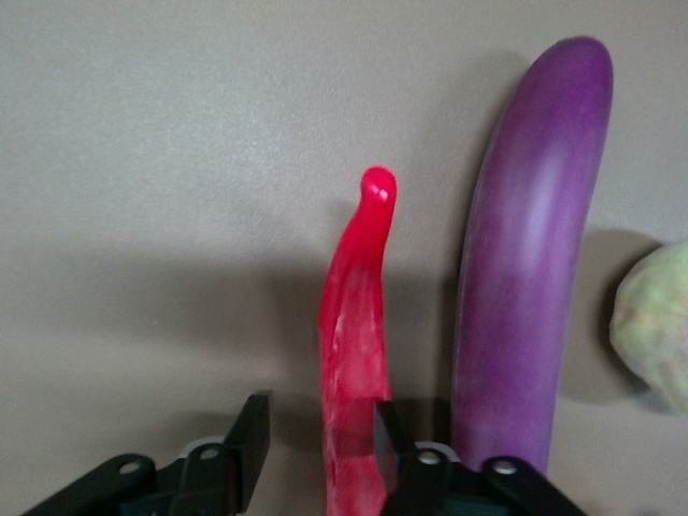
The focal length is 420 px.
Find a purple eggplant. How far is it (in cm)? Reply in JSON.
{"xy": [541, 166], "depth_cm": 13.8}
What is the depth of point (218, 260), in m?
0.152
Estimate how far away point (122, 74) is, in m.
0.140
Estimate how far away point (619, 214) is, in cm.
18.5
